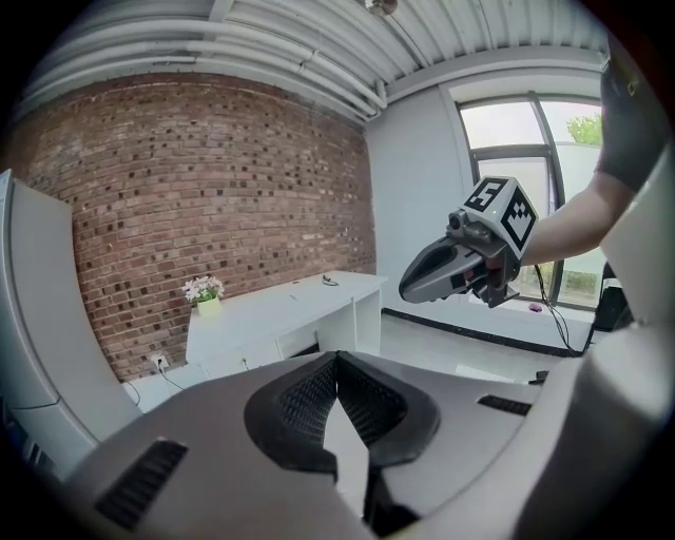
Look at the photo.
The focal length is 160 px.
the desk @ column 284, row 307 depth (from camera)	79 centimetres
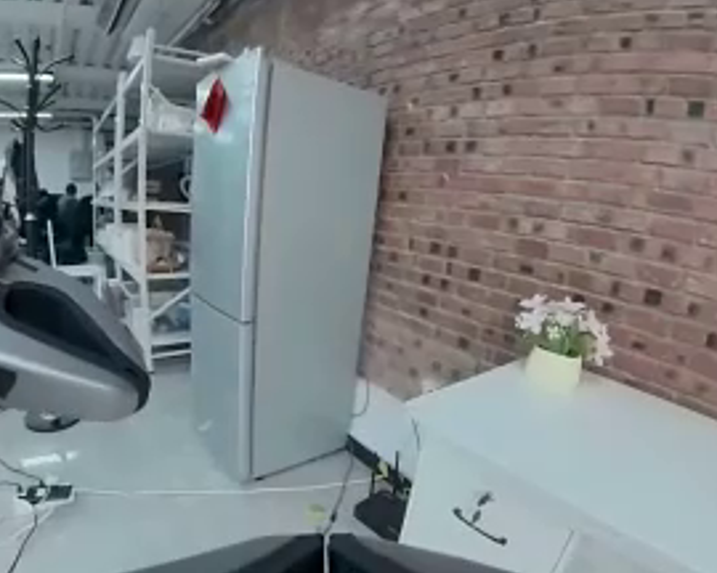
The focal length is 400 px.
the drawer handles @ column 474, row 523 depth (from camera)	66 centimetres
